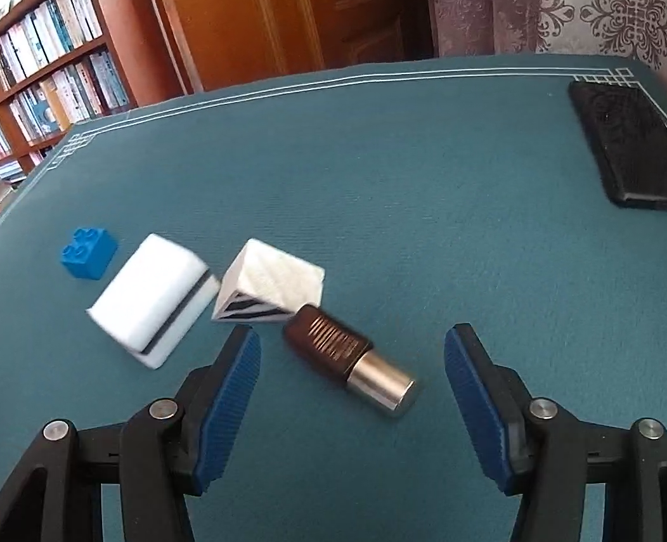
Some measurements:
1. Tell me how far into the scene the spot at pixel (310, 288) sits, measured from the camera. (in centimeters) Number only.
18.8
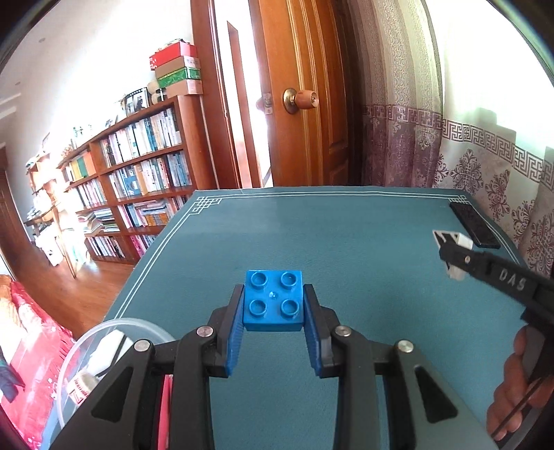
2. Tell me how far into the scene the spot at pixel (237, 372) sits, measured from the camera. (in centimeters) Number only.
18.3
